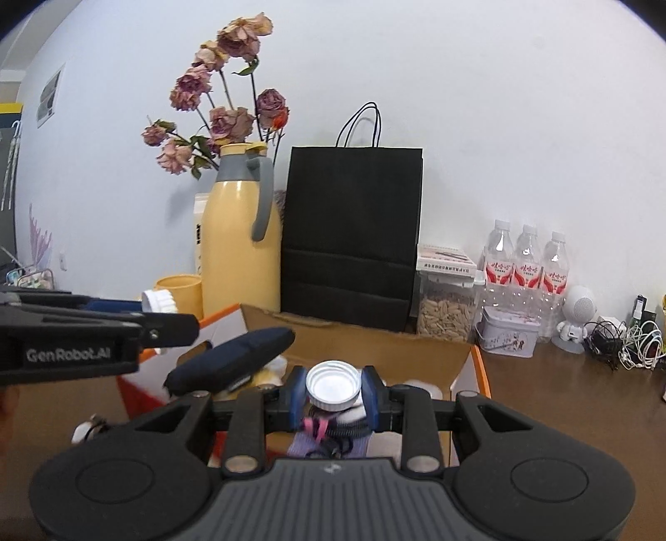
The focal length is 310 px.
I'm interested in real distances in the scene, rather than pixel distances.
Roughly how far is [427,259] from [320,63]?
0.526 m

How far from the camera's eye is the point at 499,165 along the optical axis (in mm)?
518

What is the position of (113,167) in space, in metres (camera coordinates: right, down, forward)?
(-0.806, -0.485, 0.846)

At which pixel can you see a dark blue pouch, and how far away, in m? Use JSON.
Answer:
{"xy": [233, 360], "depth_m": 0.254}

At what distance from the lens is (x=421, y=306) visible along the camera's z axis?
0.528 m

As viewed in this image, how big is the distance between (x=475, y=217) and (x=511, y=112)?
0.251 metres

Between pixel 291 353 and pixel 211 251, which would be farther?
pixel 211 251

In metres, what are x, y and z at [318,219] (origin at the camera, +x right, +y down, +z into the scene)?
(-0.028, -0.149, 0.559)

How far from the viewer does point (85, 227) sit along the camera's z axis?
983 mm

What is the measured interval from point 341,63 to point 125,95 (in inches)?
33.08

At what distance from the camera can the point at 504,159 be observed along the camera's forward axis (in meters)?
0.511

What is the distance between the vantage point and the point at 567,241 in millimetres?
506

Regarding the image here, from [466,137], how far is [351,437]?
0.581 meters

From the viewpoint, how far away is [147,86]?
71.7cm

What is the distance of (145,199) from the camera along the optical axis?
82.5 centimetres

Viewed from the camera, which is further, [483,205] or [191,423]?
[483,205]

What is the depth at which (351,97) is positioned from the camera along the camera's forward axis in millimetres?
572

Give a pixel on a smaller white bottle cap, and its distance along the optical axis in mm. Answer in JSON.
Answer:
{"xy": [333, 385], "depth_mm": 140}

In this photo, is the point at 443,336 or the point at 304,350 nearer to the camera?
the point at 304,350

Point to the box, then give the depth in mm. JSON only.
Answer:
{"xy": [479, 362], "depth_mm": 303}
